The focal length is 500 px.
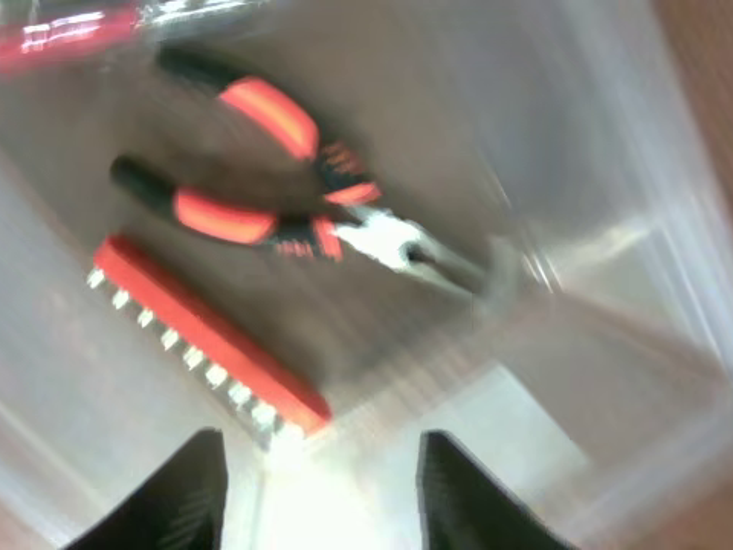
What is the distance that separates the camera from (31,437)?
21.8 centimetres

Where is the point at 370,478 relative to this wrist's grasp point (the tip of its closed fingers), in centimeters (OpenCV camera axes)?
(1.1, 7.0, 16.0)

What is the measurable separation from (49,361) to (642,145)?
0.283 metres

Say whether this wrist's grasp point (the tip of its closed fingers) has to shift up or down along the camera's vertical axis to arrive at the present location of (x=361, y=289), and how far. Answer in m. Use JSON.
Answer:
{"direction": "up", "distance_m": 0.028}

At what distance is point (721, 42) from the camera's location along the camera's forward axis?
22.6 centimetres

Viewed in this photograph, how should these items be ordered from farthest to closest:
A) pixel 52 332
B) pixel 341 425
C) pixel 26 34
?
pixel 341 425
pixel 52 332
pixel 26 34

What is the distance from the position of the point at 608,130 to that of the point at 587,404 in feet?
0.446

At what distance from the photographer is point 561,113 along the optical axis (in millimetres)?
221

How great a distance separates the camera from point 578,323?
0.252 meters

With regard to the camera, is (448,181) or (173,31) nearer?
(173,31)

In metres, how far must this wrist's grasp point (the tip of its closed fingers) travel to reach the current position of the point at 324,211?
0.133

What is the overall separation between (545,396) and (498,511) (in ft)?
0.691

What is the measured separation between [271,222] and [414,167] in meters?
0.067

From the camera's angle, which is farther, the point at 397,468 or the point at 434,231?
the point at 397,468

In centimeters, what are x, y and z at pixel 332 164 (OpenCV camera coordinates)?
(-1.4, -4.4, 19.5)

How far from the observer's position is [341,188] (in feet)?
0.650

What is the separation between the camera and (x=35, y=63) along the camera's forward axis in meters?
0.178

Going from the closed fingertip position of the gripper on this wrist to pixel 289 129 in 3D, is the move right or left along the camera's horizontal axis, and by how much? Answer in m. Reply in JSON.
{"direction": "left", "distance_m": 0.020}

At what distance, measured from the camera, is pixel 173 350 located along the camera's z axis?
0.218 m

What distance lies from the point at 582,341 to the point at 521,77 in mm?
130

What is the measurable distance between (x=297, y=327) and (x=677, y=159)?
0.622 feet

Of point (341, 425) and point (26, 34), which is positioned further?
point (341, 425)

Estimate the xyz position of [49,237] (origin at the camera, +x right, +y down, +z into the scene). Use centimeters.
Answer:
(-13.3, -1.6, 19.6)

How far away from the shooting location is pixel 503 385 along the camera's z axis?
0.254 m

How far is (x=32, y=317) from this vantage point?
0.203m

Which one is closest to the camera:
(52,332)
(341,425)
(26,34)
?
(26,34)

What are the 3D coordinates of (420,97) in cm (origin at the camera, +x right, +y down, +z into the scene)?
(2.2, -7.4, 20.8)
